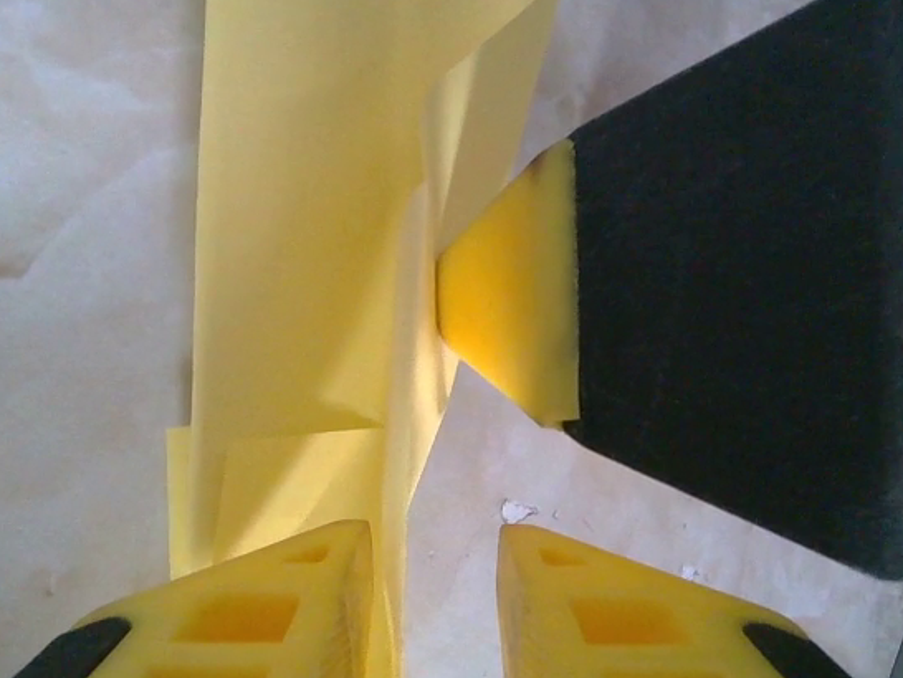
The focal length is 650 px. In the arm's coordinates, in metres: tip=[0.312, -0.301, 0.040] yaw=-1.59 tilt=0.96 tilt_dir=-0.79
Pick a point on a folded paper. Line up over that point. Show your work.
Folded paper: pixel (308, 164)
Spot straight below the gripper: (334, 535)
Gap right in the image ≈ -0.009 m
Gap up in the image ≈ 0.064 m
Image right, in the arm's axes = (cos(yaw), sin(yaw)) = (cos(-1.59), sin(-1.59)) = (-0.019, -1.000)
Image up, in the arm's axes = (-sin(yaw), cos(yaw)) = (1.000, -0.019)
Move = gap right · image right + gap up · image up = -0.009 · (-0.019, -1.000) + 0.064 · (1.000, -0.019) = (0.064, 0.008) m
Target = tip + move = (0.312, -0.301) + (0.064, 0.008) = (0.376, -0.293) m
Length of the move = √(0.064² + 0.008²) = 0.064 m
Lined up to begin with (within 0.02 m)? 0.064 ≥ 0.02, so no
